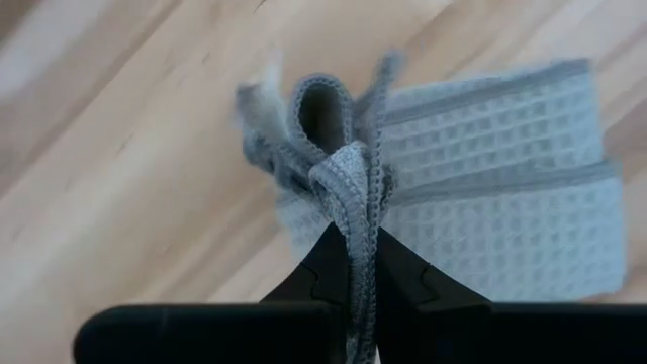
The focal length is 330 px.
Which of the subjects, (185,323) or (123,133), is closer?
(185,323)

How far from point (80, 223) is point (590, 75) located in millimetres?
258

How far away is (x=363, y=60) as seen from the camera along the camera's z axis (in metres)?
0.153

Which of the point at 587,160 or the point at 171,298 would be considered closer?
the point at 587,160

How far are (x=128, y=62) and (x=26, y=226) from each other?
10.3cm

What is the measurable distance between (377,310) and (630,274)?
151mm

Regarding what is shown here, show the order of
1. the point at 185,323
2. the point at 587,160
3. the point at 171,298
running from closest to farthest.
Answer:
the point at 185,323 → the point at 587,160 → the point at 171,298

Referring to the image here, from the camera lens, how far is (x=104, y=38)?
158mm

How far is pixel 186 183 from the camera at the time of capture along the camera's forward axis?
16.3cm

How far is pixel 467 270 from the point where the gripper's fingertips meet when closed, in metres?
0.074

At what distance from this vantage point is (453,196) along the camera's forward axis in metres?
0.150

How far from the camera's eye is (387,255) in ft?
0.262

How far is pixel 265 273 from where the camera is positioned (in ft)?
0.543

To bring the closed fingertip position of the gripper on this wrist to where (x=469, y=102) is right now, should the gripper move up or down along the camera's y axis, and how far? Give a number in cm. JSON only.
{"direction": "up", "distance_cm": 5.6}

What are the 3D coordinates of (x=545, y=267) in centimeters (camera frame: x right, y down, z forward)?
(10.3, 3.9, 15.2)

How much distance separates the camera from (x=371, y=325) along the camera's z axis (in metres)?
0.083

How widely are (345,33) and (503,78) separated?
0.075 metres

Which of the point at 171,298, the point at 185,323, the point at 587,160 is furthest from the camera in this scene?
the point at 171,298

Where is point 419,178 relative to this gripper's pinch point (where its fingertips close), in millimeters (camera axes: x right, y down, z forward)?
(32, -22, 39)

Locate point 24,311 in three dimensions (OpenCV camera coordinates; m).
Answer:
(-0.163, 0.069, 0.175)

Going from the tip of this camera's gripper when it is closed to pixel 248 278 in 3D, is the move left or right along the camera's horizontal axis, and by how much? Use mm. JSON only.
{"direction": "left", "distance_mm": 50}

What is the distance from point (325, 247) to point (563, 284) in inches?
5.34

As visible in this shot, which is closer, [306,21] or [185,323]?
[185,323]

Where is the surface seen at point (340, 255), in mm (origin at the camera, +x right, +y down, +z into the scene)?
(3, 17, 81)

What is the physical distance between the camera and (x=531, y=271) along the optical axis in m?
0.152

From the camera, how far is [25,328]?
0.578 feet

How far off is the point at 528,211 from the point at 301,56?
12.8 centimetres
